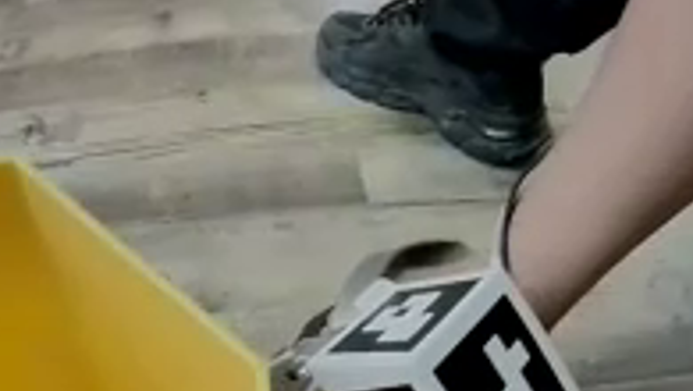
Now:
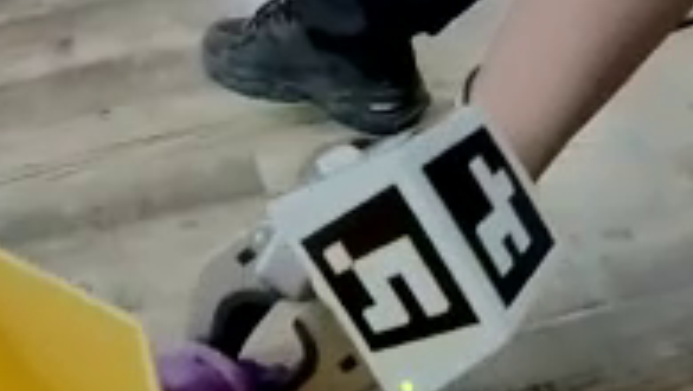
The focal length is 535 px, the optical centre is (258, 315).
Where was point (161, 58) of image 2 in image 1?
[266, 45]
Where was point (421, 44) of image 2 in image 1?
[553, 68]
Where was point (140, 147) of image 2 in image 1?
[237, 136]
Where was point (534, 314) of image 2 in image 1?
[639, 371]
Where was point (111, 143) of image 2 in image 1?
[207, 128]
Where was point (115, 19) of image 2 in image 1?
out of view
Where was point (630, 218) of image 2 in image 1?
out of view
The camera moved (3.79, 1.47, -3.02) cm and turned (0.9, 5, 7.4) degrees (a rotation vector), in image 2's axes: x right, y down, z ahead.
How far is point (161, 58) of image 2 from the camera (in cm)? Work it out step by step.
Same point in image 1: (266, 45)
Lens distortion: too large to triangulate
Estimated depth ≈ 66.7 cm
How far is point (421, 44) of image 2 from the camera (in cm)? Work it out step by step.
Same point in image 1: (553, 68)
Lens distortion: too large to triangulate
Estimated depth ≈ 65.3 cm
